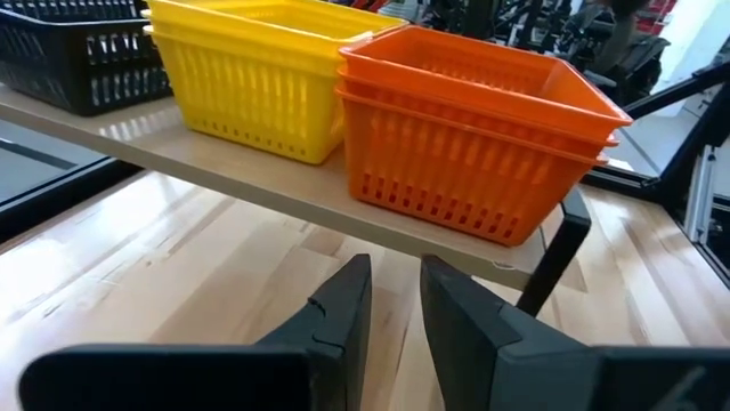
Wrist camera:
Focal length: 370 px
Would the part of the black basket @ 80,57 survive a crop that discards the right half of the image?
yes

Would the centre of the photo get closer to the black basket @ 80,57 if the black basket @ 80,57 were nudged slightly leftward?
no

